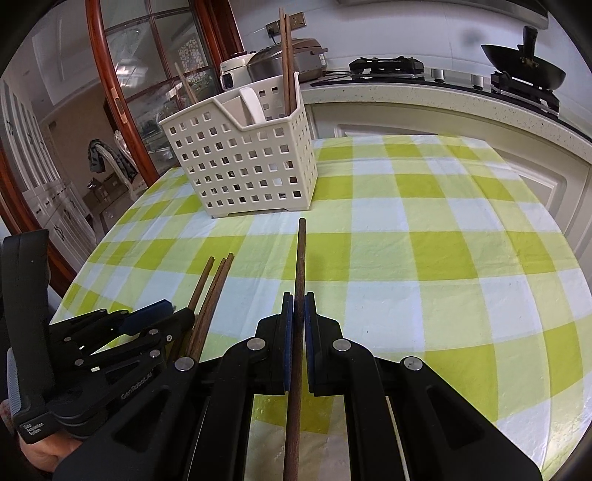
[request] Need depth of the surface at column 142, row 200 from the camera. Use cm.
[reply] 45.9 centimeters
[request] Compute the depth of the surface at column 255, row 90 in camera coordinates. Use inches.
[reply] 8.9 inches
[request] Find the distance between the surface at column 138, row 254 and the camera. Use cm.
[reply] 28.2 centimeters
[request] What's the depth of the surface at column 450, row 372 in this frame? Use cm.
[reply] 10.4 centimeters
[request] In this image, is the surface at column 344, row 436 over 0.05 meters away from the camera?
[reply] yes
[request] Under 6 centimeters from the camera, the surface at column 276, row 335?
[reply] no
